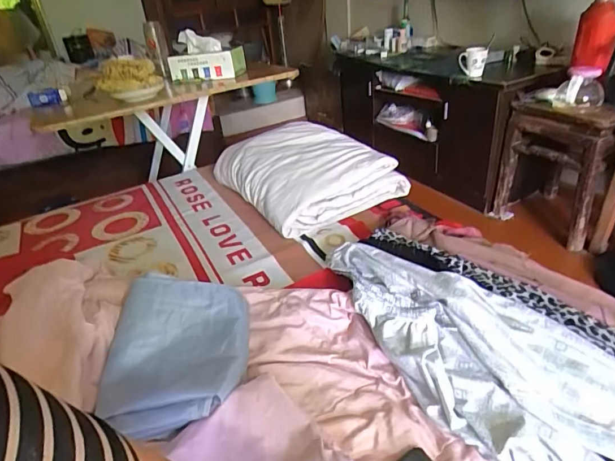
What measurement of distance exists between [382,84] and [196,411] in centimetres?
246.2

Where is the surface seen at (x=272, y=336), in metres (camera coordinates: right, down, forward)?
(-0.059, 0.179, 0.721)

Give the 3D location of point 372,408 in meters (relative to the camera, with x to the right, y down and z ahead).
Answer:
(0.093, 0.252, 0.606)

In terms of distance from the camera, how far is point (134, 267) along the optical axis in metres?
1.027

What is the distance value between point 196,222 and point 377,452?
80.3 centimetres

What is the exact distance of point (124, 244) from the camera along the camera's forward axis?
1101 mm

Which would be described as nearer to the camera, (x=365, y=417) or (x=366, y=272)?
(x=365, y=417)

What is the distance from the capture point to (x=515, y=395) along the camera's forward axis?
553 millimetres

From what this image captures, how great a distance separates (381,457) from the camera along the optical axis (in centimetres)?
54.7

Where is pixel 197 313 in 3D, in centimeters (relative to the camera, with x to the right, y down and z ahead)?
(-18.6, 14.0, 72.6)

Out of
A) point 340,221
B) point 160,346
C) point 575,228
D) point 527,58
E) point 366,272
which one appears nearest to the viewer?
point 160,346

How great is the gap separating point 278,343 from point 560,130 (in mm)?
1708

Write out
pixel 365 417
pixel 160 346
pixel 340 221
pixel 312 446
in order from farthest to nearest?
pixel 340 221, pixel 160 346, pixel 365 417, pixel 312 446

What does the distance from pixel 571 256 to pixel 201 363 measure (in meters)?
1.785

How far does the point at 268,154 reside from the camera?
1244 millimetres

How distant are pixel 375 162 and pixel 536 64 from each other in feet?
5.063

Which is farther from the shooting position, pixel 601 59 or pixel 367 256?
pixel 601 59

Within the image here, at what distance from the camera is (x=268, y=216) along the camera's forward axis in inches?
43.49

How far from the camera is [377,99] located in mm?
2738

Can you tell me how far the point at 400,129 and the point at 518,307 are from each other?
2224 mm

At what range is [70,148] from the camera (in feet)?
8.189

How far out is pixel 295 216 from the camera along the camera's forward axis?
1.046m

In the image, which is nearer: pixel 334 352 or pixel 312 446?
pixel 312 446
